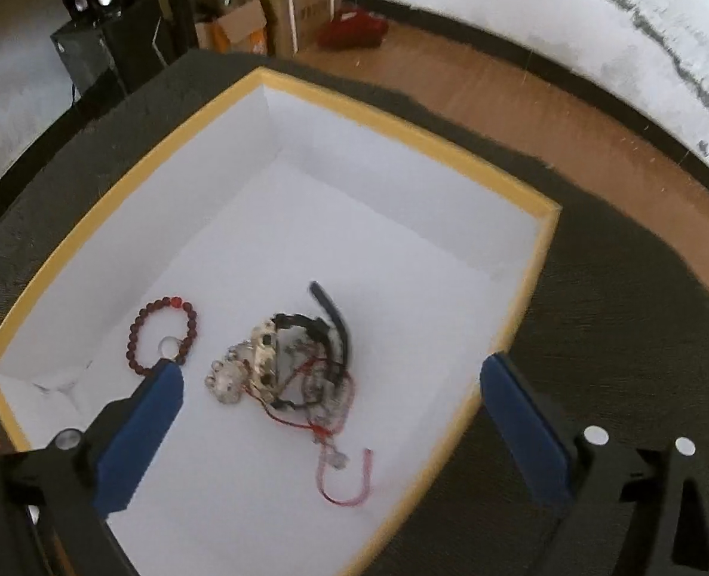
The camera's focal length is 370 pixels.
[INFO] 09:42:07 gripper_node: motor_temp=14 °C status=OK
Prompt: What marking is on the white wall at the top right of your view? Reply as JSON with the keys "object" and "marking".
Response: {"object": "wall", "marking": "dark crack-like line"}

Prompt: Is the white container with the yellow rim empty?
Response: No, it isn't.

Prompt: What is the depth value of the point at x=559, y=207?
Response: roughly 33cm

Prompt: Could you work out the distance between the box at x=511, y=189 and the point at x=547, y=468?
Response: roughly 17cm

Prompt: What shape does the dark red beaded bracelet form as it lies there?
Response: A ring, roughly oval.

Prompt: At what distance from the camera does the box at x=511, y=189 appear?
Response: roughly 20cm

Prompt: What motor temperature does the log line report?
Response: 14 °C

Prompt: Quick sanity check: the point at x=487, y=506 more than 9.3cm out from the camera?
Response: yes

